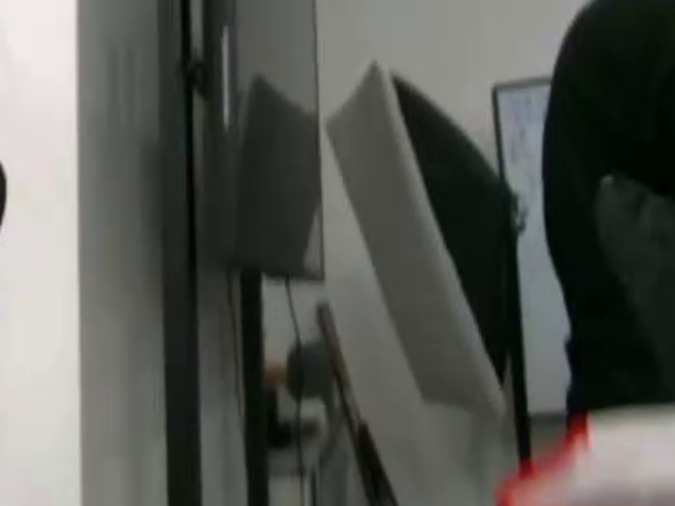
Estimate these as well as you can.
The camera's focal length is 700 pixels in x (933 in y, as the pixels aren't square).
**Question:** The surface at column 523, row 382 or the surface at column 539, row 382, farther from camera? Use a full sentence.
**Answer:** The surface at column 539, row 382 is the more distant one.

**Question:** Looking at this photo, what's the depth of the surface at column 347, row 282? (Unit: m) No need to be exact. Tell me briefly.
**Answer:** The depth is 3.1 m.

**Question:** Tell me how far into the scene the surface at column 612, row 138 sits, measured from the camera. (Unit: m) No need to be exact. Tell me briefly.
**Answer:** The depth is 1.1 m.

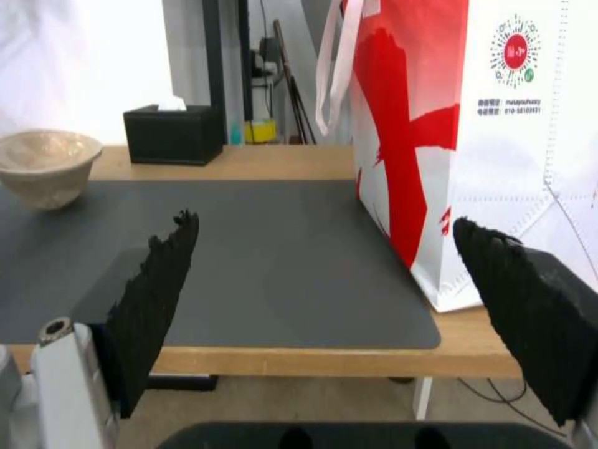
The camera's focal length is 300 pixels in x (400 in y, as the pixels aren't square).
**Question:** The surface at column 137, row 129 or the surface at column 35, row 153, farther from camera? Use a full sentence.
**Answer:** The surface at column 137, row 129 is the more distant one.

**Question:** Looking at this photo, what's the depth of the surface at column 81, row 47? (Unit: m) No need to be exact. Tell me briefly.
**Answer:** The depth is 0.8 m.

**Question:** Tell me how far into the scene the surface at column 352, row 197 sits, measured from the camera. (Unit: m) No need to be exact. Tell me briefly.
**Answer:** The depth is 0.6 m.

